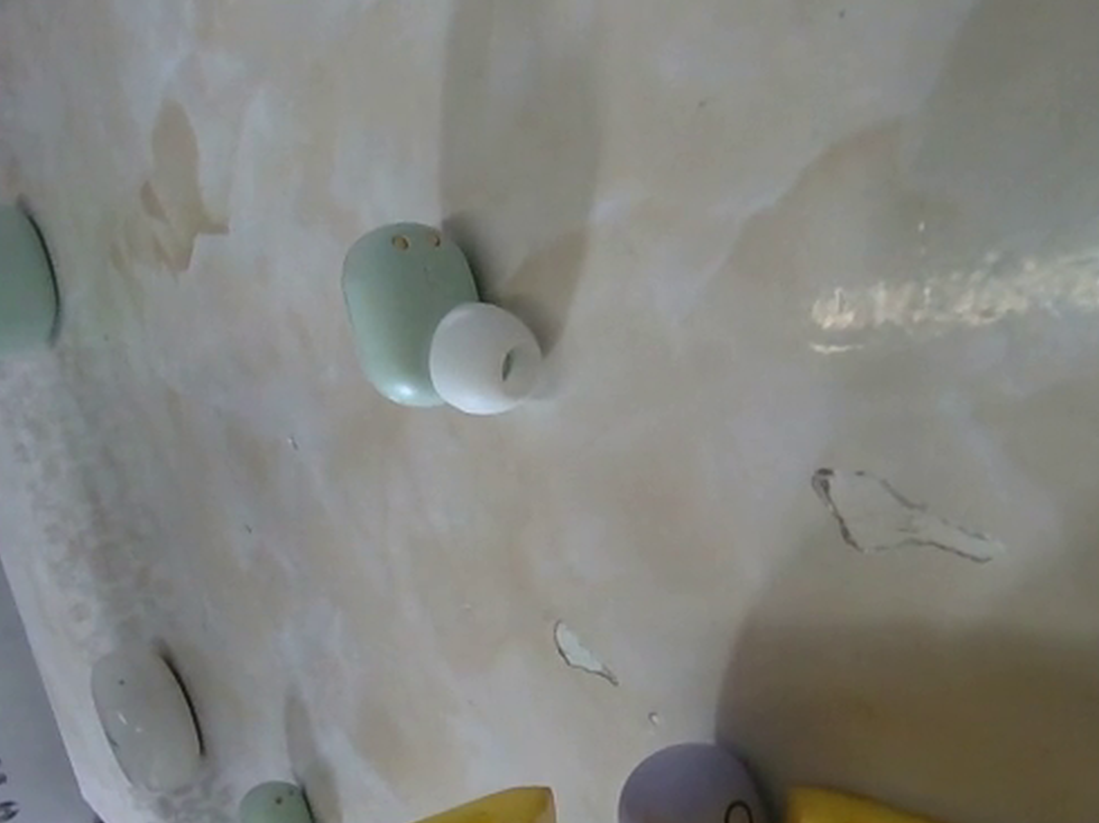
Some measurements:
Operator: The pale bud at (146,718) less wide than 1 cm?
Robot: Nope
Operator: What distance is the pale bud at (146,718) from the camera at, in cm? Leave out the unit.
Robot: 27.2
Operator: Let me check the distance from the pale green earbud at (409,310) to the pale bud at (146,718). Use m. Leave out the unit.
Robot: 0.237
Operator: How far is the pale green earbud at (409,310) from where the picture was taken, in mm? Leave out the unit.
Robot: 98
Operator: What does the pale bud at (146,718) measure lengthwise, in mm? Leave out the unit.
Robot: 47
